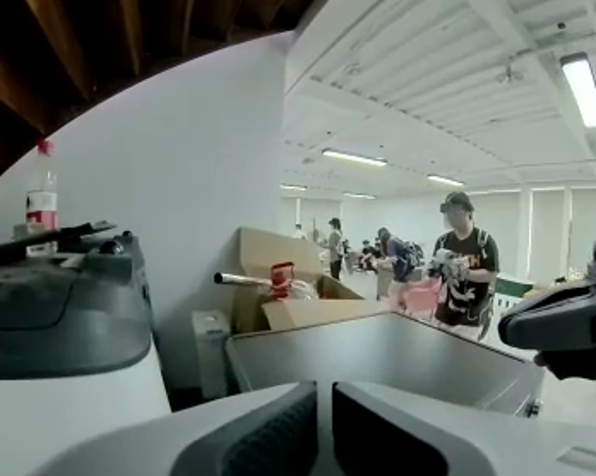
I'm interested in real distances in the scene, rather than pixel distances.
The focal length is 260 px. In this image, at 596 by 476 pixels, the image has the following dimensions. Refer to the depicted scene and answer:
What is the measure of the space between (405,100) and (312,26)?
5.668 feet

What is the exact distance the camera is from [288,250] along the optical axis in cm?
167.8

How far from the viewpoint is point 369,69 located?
2.173m

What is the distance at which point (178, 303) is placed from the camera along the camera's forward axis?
1.464 meters

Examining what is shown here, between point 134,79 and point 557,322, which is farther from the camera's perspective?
point 134,79

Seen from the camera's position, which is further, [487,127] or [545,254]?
[545,254]

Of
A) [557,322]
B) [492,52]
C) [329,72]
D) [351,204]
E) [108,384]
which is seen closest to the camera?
[557,322]

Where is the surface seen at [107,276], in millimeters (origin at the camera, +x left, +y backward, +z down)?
(277, -331, 52)

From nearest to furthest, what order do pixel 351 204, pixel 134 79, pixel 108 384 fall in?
pixel 108 384, pixel 134 79, pixel 351 204

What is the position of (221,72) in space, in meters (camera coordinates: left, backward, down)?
(0.496, -1.490, -1.051)

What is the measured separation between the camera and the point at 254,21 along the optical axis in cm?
141.1

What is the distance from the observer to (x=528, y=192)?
4.310 metres

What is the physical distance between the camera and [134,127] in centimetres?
128.5

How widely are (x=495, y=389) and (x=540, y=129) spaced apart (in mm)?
3896

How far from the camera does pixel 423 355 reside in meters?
0.528

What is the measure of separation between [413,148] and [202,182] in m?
3.778

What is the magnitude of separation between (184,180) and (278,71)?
102.6cm

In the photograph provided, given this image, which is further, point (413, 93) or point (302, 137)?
point (302, 137)

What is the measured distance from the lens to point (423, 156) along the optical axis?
14.287 feet

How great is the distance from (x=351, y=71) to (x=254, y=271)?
2111 mm

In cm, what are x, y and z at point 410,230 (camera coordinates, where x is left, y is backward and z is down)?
(-260.4, -567.4, -20.3)

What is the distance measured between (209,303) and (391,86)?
2670 millimetres

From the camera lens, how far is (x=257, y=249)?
158.8cm
